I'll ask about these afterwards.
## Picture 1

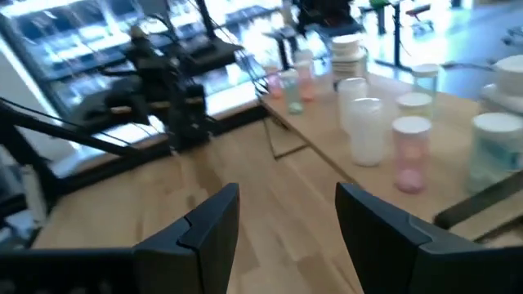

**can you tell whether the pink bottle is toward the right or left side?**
right

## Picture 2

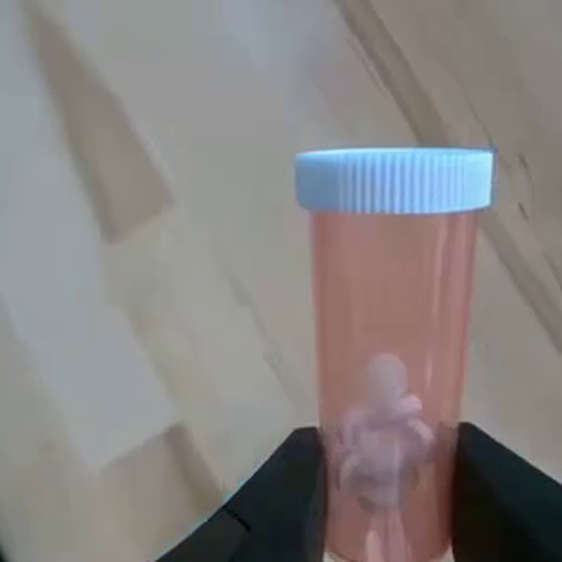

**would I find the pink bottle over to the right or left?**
right

